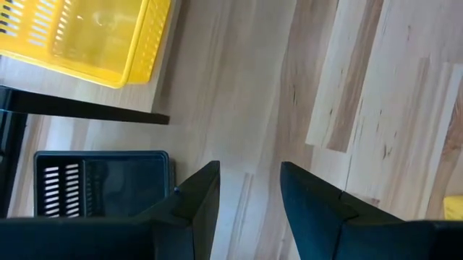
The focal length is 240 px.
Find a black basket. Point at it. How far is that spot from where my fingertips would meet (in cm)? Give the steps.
Where the fingertips would meet: at (254, 173), depth ≈ 11.0 cm
Black basket: at (92, 183), depth ≈ 30.0 cm
Ahead = object depth - fingertip depth = 30.0 - 11.0 = 19.0 cm
Right of the fingertips ≈ -19.2 cm
Down from the fingertips ≈ 4.7 cm
Straight-line distance = √(ahead² + right² + down²) = √(19.0² + (-19.2)² + 4.7²) = 27.4 cm
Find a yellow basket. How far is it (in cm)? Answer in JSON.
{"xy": [90, 39], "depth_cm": 25.7}
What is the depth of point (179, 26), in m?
0.28
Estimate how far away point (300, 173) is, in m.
0.09
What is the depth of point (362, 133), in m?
0.25
